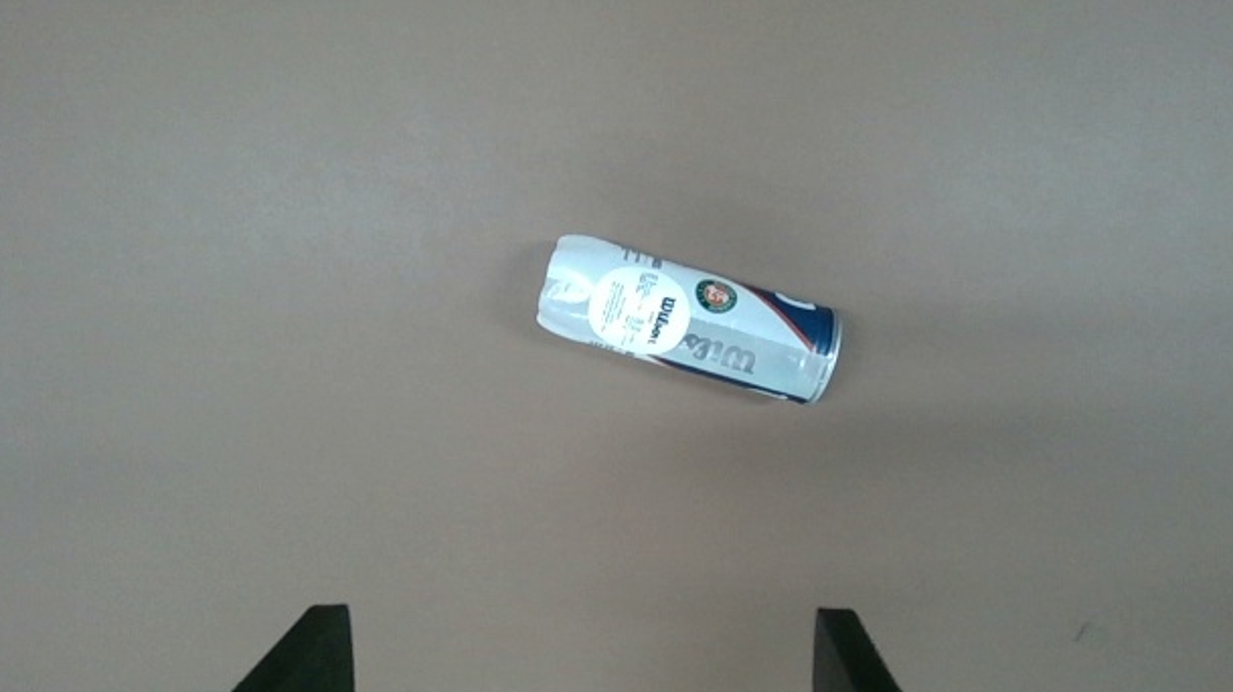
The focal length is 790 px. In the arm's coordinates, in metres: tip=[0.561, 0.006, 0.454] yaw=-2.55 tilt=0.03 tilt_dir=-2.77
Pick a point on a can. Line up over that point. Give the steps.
Can: pixel (628, 300)
Going straight down, the gripper lands at: (604, 382)
Error right in the picture: about 0.019 m
Error up in the picture: about 0.066 m
Picture right, in the arm's axes = (cos(yaw), sin(yaw)) = (cos(-2.55), sin(-2.55)) = (-0.830, -0.558)
Picture up, in the arm's axes = (-sin(yaw), cos(yaw)) = (0.558, -0.830)
Move = error right * picture right + error up * picture up = 0.019 * (-0.830, -0.558) + 0.066 * (0.558, -0.830) = (0.021, -0.065) m
Goal = tip + move = (0.561, 0.006) + (0.021, -0.065) = (0.582, -0.059) m
Length of the move = sqrt(0.021^2 + (-0.065)^2) = 0.068 m
Lined up before moving (within 0.02 m)? 0.068 >= 0.02, so no
